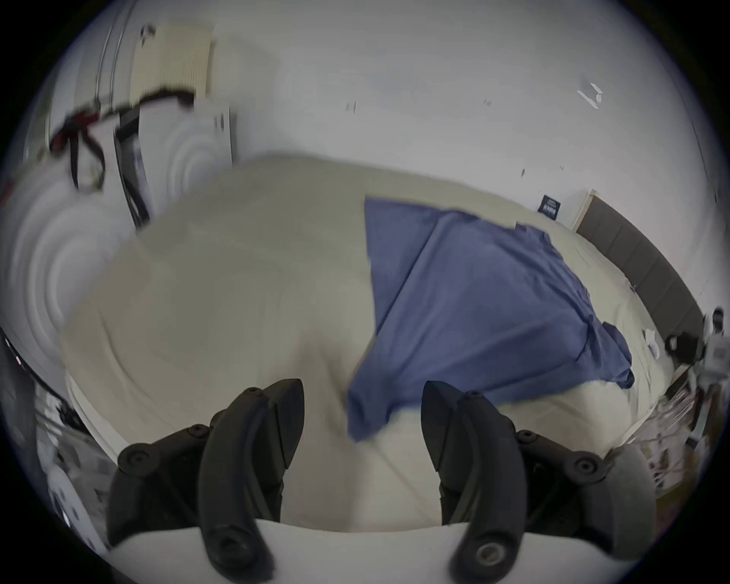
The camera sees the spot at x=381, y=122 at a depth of 81.6 centimetres.
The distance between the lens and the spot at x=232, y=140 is 85.6 centimetres.
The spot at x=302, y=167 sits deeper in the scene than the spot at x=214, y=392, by 54.7 centimetres.
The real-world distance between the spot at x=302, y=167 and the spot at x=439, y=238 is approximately 62.9 centimetres.
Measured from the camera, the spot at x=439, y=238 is 41.4 centimetres away.
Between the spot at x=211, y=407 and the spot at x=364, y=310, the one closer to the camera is the spot at x=211, y=407.
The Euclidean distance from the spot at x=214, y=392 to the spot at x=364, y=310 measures 20.5 centimetres.
